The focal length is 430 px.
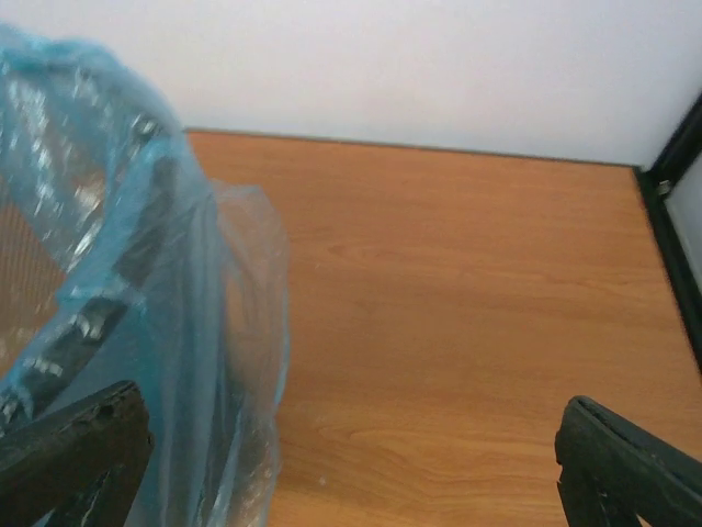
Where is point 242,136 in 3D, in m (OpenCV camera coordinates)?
(-0.154, -0.178, 0.613)

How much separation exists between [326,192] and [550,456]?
361 millimetres

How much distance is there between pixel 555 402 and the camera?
36.0 cm

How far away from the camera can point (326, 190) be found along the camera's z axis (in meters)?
0.534

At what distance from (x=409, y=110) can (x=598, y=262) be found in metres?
0.296

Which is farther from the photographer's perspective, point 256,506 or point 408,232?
point 408,232

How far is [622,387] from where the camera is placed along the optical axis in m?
0.365

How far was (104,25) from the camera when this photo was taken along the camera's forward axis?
1.811ft

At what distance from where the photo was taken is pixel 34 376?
0.351ft

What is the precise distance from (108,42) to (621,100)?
659 millimetres

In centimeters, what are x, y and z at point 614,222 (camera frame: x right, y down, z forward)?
(30.1, -4.5, 48.5)

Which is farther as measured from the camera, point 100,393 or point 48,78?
point 48,78

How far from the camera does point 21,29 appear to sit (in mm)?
578

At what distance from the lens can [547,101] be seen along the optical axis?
52.3cm

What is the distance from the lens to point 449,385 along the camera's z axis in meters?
0.372

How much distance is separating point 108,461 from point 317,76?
54.7cm

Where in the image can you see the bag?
(153, 320)

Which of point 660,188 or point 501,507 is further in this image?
point 660,188
